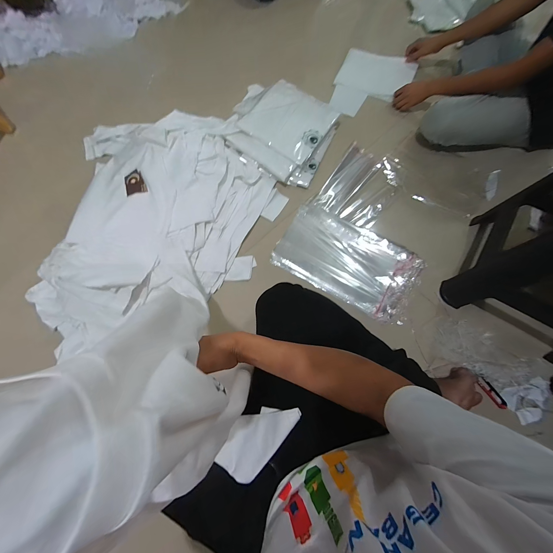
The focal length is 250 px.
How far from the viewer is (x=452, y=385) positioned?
57.8 centimetres

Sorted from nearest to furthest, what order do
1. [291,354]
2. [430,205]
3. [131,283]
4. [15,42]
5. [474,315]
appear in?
[291,354]
[131,283]
[474,315]
[430,205]
[15,42]

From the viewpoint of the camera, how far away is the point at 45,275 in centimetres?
67.9

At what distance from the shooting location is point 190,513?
1.455 feet

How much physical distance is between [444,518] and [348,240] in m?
0.66

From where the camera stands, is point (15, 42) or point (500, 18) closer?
point (500, 18)

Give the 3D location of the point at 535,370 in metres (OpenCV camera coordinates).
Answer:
(0.673, 0.244, 0.645)

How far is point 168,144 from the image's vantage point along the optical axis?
0.75m

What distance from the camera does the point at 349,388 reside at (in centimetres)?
38.8

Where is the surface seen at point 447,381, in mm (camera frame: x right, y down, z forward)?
(401, 246, 583)

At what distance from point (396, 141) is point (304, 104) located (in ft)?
1.25

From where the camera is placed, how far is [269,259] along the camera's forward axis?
76.6cm

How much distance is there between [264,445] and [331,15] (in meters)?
2.12

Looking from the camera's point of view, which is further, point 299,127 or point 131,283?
point 299,127

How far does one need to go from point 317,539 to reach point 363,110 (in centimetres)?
123.4

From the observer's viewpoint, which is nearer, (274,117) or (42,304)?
(42,304)

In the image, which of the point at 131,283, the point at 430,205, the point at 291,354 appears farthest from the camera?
the point at 430,205

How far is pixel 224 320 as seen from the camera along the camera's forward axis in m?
0.68

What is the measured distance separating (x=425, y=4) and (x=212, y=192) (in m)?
1.44

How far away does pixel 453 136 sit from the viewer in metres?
0.86

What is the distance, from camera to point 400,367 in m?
0.58

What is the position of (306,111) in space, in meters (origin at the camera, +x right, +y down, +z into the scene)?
(0.103, -0.573, 0.863)

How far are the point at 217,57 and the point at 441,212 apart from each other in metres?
1.30
